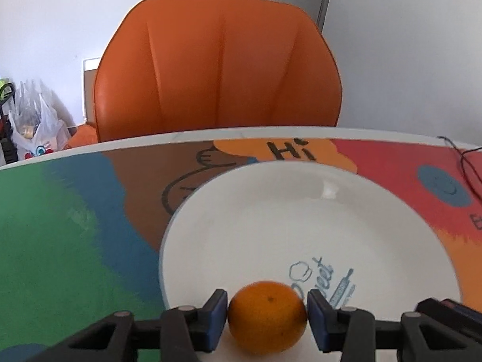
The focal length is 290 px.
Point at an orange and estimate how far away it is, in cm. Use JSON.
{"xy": [267, 313], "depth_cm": 13.3}
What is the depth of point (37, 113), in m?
1.12
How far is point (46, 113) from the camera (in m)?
1.14
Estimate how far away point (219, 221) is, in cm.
20.2
